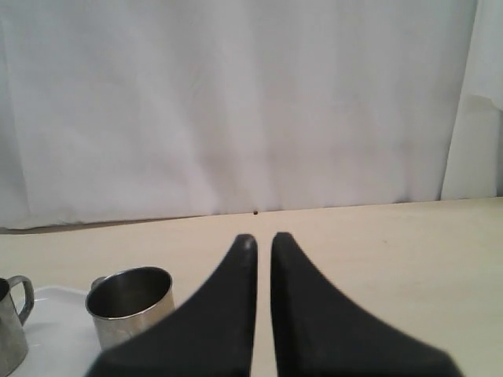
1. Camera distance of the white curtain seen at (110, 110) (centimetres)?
66.1
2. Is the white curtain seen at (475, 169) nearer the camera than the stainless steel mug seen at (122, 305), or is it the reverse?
stainless steel mug
